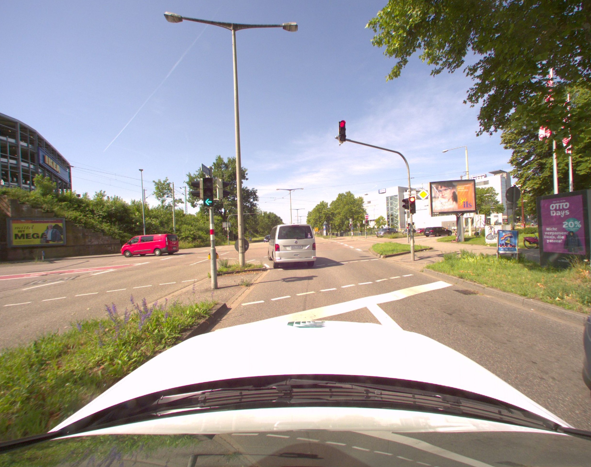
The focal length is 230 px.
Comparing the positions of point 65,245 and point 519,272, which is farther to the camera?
point 65,245

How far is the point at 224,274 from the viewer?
9.10 metres

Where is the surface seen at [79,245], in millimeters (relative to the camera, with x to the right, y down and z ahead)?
(-23557, 1283, 26362)

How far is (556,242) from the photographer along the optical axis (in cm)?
715

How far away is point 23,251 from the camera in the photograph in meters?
24.1

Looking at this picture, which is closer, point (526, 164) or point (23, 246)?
point (23, 246)

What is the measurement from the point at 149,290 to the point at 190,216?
178 feet

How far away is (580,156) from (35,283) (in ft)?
178

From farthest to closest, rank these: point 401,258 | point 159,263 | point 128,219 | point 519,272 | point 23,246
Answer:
point 128,219 > point 23,246 > point 159,263 > point 401,258 > point 519,272

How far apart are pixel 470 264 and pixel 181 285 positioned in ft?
31.9

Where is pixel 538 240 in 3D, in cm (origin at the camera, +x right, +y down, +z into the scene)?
(831, 24, 766)

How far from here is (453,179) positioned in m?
19.3

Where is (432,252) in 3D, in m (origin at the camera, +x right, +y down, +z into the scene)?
(8.29, 1.12, 13.74)

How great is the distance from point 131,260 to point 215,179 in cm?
1656

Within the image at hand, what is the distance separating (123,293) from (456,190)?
23225mm

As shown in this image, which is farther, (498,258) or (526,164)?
(526,164)

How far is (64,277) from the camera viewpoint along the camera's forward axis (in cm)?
1172

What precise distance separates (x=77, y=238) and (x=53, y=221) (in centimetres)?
250

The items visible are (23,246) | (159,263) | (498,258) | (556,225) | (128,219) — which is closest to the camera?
(556,225)

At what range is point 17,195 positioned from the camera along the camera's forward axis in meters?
24.4

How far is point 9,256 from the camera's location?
77.5 ft

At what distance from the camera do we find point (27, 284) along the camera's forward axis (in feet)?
32.8

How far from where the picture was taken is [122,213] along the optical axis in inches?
1266
